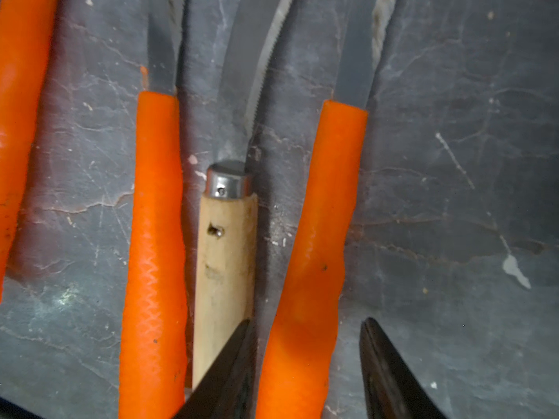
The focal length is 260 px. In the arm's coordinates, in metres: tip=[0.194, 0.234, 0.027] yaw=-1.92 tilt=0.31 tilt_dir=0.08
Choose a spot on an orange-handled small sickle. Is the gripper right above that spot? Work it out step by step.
Orange-handled small sickle: at (293, 387)
Going straight down, the gripper lands at: (312, 324)
Offset right in the picture ≈ -0.008 m
Offset up in the picture ≈ -0.026 m
Picture right, in the arm's axes = (cos(yaw), sin(yaw)) = (cos(-1.92), sin(-1.92)) = (-0.342, -0.940)
Picture up, in the arm's axes = (-sin(yaw), cos(yaw)) = (0.940, -0.342)
Move = offset right · picture right + offset up · picture up = -0.008 · (-0.342, -0.940) + (-0.026) · (0.940, -0.342) = (-0.022, 0.016) m
Target = tip + move = (0.194, 0.234) + (-0.022, 0.016) = (0.172, 0.250) m
Distance to move = √((-0.022)² + 0.016²) = 0.027 m
Lined up (within 0.02 m)? 0.027 ≥ 0.02, so no
